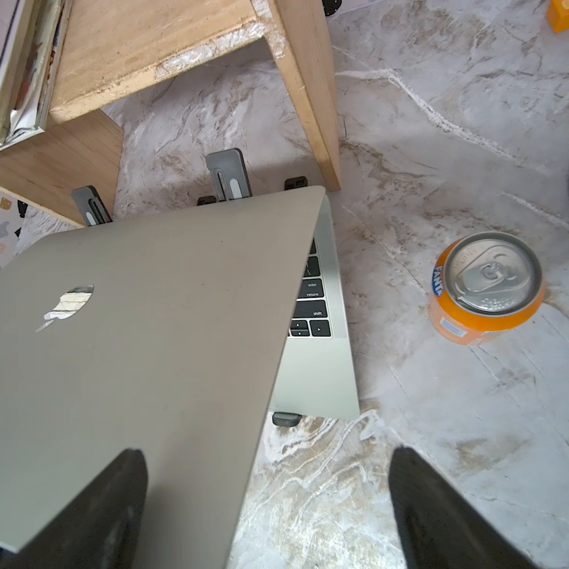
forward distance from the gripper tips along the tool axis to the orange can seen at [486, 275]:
0.126 m
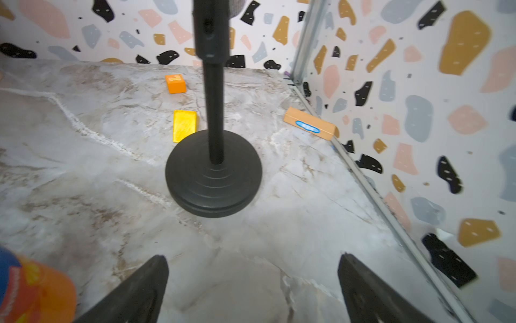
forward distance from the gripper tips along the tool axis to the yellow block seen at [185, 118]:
0.182 m
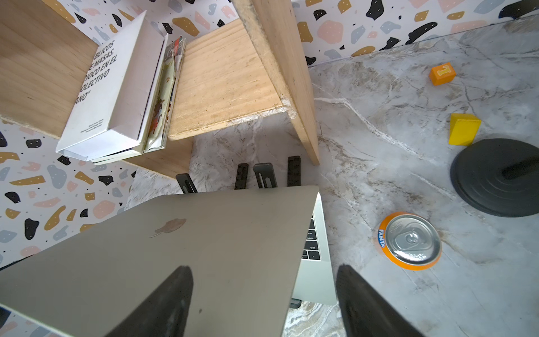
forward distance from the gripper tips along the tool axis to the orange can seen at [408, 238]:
0.106 m
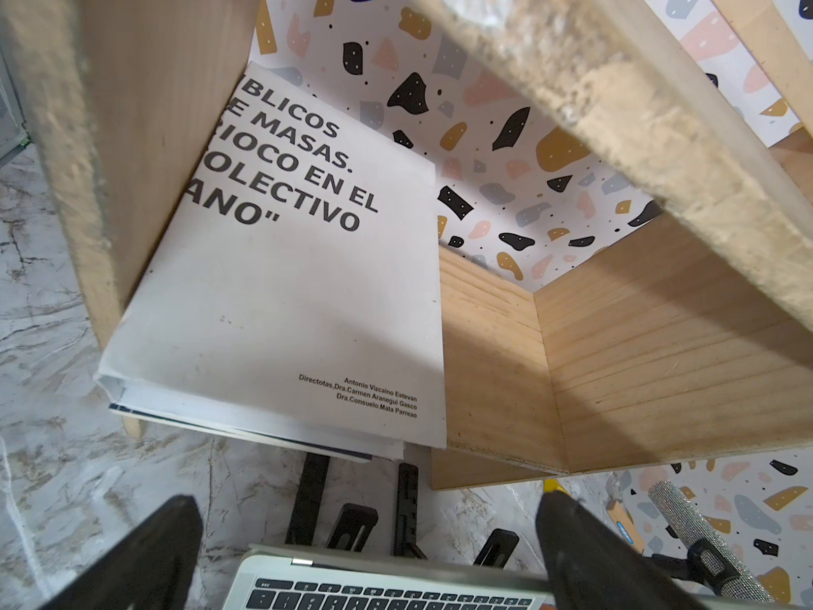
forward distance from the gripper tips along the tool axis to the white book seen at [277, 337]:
0.074 m
